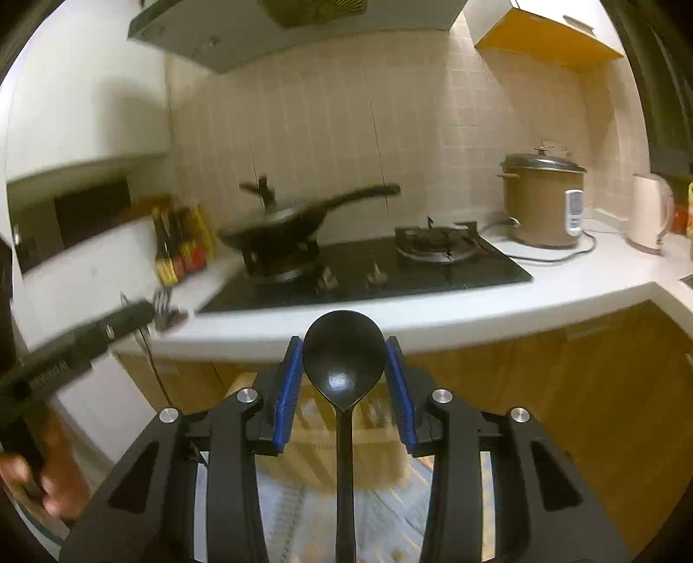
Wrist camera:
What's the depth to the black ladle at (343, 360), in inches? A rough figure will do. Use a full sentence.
The z-distance from the camera to the black ladle at (343, 360) is 4 in.
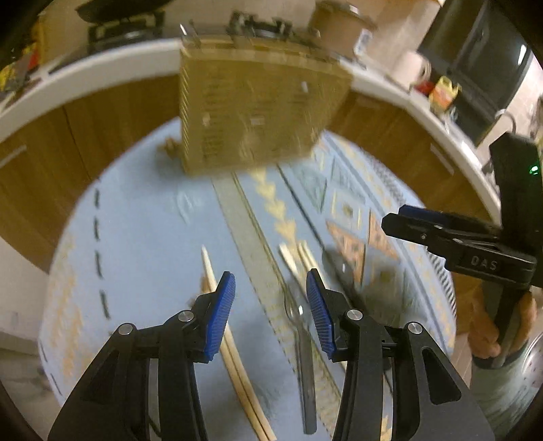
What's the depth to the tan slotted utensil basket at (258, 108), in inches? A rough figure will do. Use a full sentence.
The z-distance from the camera to the tan slotted utensil basket at (258, 108) is 7 in.
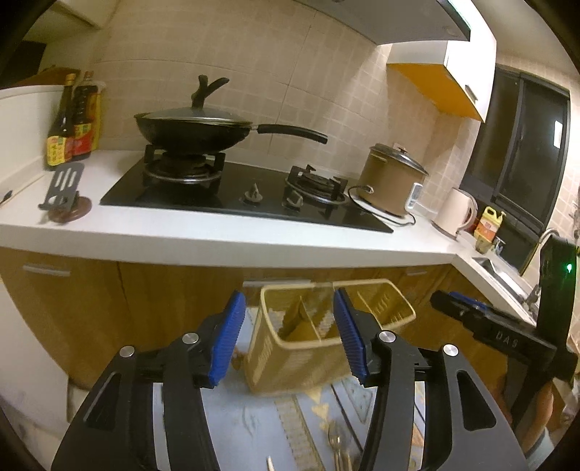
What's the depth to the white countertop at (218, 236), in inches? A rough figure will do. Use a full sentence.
The z-distance from the camera to the white countertop at (218, 236) is 13 in.
